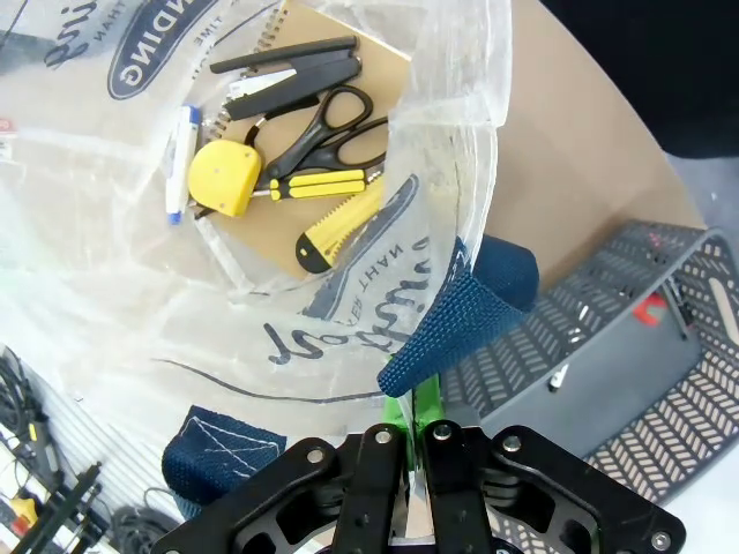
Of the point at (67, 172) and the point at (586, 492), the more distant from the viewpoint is the point at (67, 172).
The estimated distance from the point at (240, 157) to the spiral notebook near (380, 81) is 5 inches.
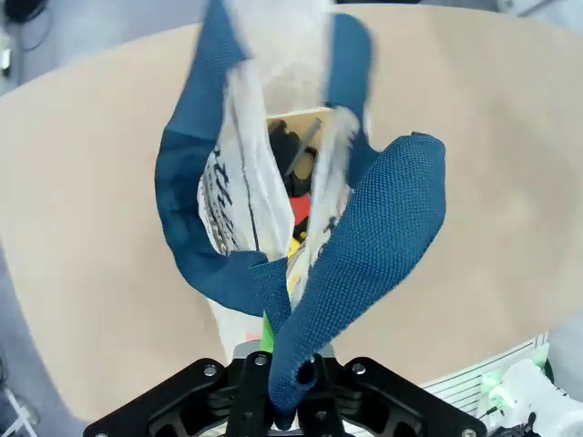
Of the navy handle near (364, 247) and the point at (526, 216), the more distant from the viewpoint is the point at (526, 216).
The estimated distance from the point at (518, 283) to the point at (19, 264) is 33 inches.
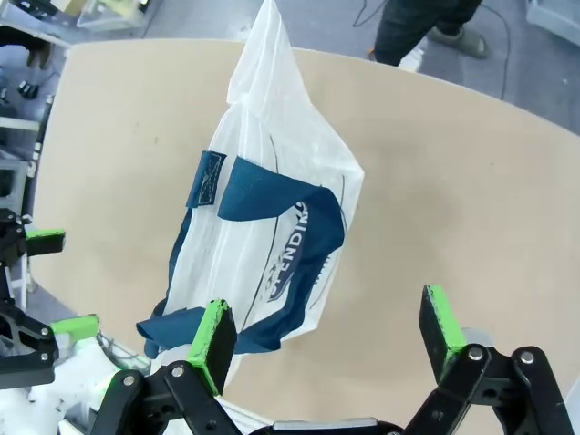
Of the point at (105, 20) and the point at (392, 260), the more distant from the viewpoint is the point at (105, 20).
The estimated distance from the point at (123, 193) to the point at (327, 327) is 17 inches.
